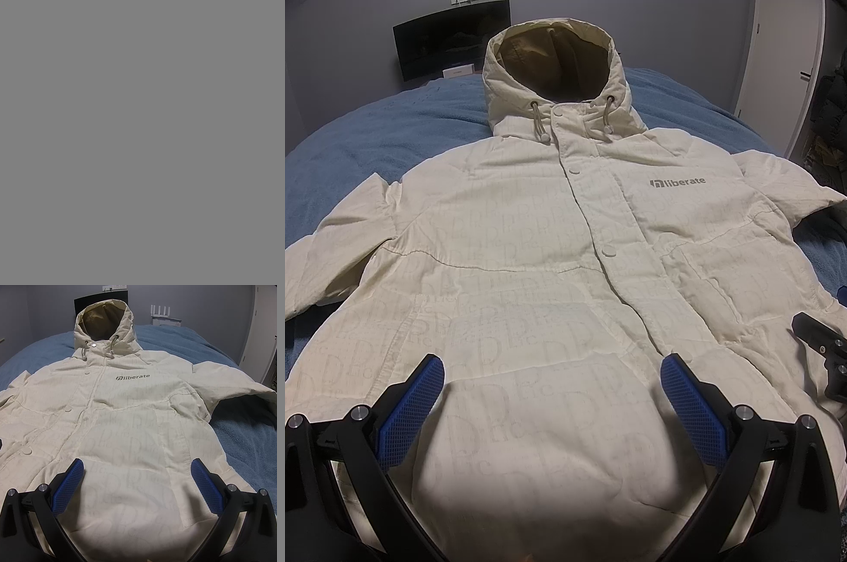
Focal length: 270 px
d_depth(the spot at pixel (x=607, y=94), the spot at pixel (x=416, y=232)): 0.091 meters
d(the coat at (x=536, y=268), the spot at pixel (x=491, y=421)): 0.157 meters
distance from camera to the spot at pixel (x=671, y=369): 0.104 meters
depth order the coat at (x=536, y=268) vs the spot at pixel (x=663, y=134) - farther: The spot at pixel (x=663, y=134)
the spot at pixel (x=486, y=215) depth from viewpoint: 0.278 meters
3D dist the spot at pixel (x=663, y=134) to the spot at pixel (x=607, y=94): 0.122 meters
